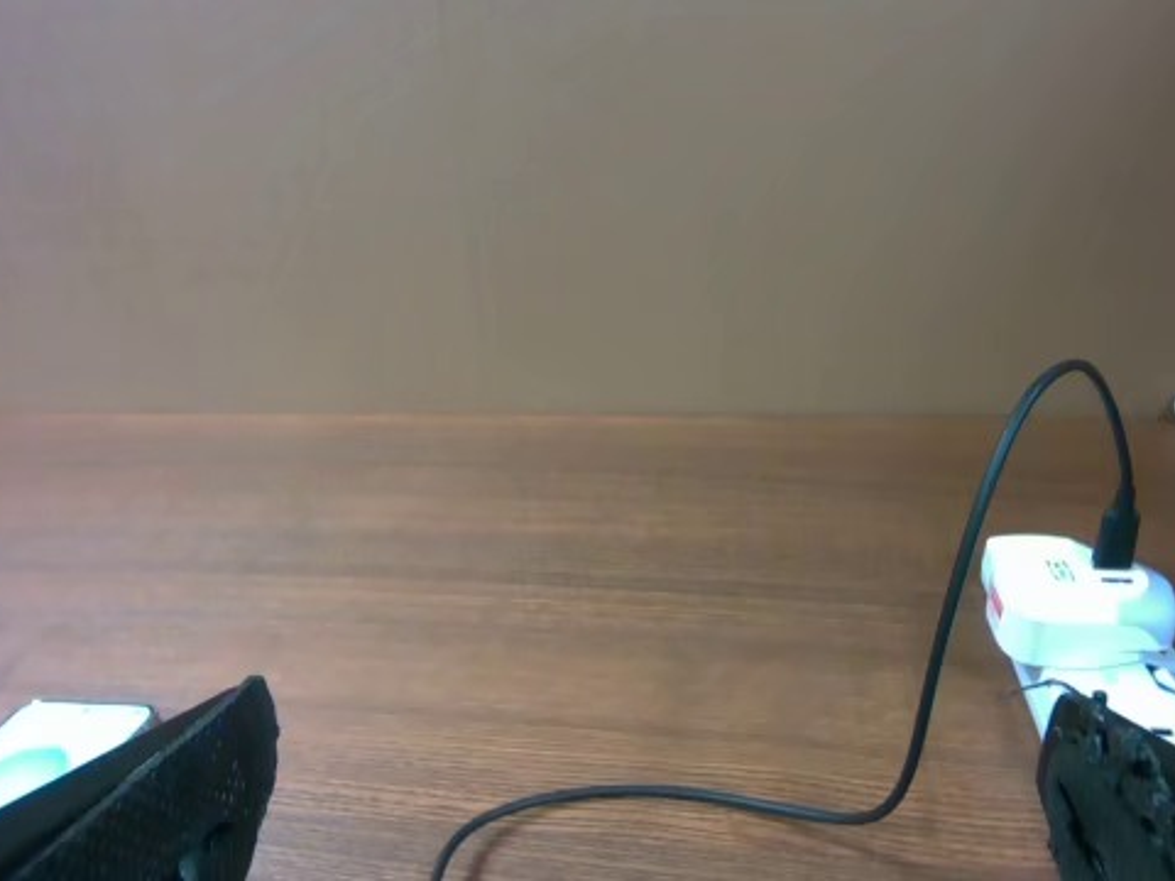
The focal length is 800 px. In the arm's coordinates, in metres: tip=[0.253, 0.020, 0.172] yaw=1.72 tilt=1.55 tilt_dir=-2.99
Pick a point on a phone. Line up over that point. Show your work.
Phone: at (57, 735)
Spot straight below the gripper: below the picture
Offset right in the picture ≈ -0.278 m
Offset up in the picture ≈ 0.187 m
Picture right, in the arm's axes = (cos(yaw), sin(yaw)) = (cos(1.72), sin(1.72)) = (-0.149, 0.989)
Picture up, in the arm's axes = (-sin(yaw), cos(yaw)) = (-0.989, -0.149)
Move = offset right * picture right + offset up * picture up = -0.278 * (-0.149, 0.989) + 0.187 * (-0.989, -0.149) = (-0.144, -0.303) m
Goal = tip + move = (0.253, 0.020) + (-0.144, -0.303) = (0.109, -0.283) m
Distance to move = sqrt((-0.144)^2 + (-0.303)^2) = 0.335 m
Lined up to begin with (within 0.02 m)? 0.335 >= 0.02, so no
